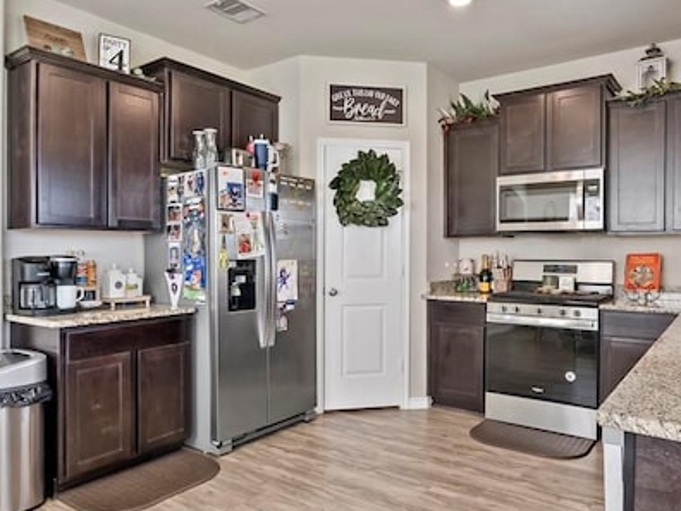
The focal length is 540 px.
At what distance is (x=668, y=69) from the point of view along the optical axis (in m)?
3.82

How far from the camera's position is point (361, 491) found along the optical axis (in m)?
2.91

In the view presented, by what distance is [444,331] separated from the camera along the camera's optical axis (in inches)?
170

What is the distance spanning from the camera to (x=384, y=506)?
2728 mm

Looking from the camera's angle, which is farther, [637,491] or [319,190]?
[319,190]

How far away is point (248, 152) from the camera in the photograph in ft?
12.5

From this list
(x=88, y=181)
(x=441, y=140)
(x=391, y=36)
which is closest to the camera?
(x=88, y=181)

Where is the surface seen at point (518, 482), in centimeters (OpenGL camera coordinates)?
(98, -124, -297)

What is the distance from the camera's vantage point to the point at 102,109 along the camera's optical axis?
327 centimetres

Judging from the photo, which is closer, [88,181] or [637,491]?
[637,491]

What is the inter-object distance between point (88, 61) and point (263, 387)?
95.4 inches

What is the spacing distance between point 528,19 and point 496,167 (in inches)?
46.6

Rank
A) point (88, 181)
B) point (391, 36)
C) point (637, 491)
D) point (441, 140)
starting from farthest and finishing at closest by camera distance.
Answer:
point (441, 140) > point (391, 36) > point (88, 181) > point (637, 491)

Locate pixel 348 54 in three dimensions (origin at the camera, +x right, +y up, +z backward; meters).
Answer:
(0.06, 1.59, -4.22)

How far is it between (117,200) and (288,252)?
1152mm

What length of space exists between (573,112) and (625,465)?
3217 millimetres

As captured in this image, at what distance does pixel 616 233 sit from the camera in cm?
382

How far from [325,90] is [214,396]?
2467 millimetres

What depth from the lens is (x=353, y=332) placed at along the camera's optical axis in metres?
4.30

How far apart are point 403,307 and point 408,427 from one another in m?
0.94

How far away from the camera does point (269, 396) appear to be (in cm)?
374

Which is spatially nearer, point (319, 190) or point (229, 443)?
point (229, 443)

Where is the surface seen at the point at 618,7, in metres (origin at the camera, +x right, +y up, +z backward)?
(1.74, 1.56, -3.28)
